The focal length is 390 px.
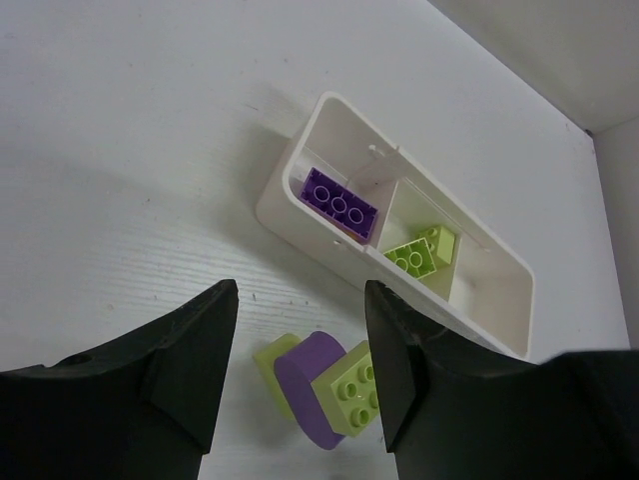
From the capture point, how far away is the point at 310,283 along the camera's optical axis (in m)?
0.299

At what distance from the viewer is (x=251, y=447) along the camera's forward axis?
24.6 centimetres

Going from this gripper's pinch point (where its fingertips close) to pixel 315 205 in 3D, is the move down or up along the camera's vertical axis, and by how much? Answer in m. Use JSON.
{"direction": "up", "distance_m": 0.046}

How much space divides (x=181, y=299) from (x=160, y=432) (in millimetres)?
174

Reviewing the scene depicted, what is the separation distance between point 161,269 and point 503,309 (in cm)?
31.1

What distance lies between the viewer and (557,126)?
0.663 m

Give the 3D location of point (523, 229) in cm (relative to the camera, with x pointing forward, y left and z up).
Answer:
(51.1, -26.6, 2.1)

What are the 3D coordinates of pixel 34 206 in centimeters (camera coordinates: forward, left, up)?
(20.8, 15.5, 2.1)

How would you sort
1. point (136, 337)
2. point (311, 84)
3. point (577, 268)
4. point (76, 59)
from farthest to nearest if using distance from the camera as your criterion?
point (577, 268)
point (311, 84)
point (76, 59)
point (136, 337)

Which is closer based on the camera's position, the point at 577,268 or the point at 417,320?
the point at 417,320

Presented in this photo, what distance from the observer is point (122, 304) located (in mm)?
222

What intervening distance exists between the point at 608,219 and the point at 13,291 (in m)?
0.857

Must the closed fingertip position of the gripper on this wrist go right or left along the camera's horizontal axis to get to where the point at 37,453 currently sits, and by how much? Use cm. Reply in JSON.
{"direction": "left", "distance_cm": 2.9}

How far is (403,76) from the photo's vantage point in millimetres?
432

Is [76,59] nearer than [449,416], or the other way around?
[449,416]

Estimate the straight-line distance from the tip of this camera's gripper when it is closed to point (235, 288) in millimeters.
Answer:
28

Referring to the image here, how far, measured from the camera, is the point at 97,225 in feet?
0.734

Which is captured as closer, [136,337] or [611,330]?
[136,337]

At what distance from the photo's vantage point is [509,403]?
1.86 inches

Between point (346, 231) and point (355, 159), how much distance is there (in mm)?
64

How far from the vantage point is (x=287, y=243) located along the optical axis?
0.295m

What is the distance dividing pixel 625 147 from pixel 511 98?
33.7 centimetres

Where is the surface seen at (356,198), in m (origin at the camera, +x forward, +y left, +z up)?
(0.307, -0.028, 0.037)

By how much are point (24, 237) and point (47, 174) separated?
0.123 feet

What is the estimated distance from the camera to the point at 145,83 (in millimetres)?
259

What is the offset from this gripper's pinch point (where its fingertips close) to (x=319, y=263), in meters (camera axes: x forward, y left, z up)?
(0.158, -0.004, 0.002)

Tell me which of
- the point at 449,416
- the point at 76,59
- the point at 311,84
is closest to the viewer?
the point at 449,416
